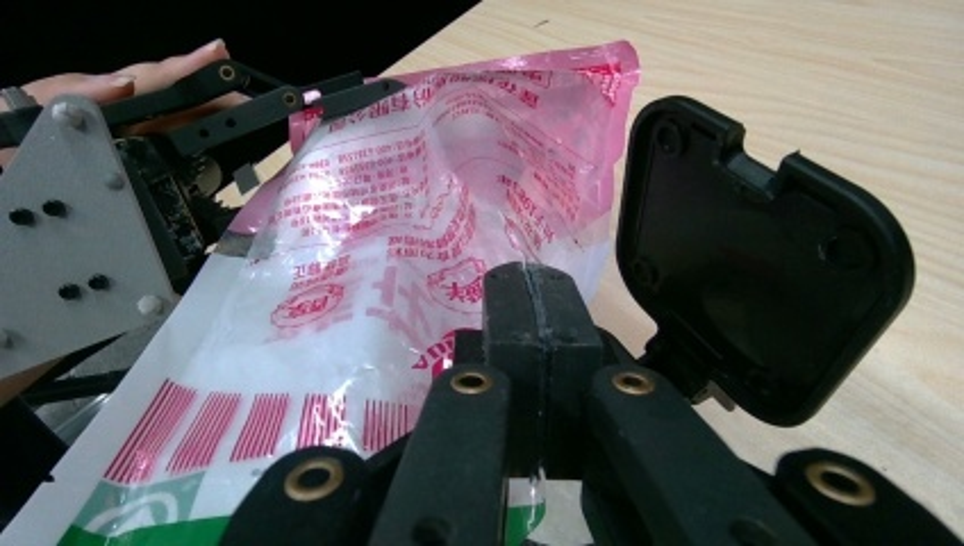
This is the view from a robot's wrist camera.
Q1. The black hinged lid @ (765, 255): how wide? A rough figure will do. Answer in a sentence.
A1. Edge to edge, the black hinged lid @ (765, 255) spans 7 cm.

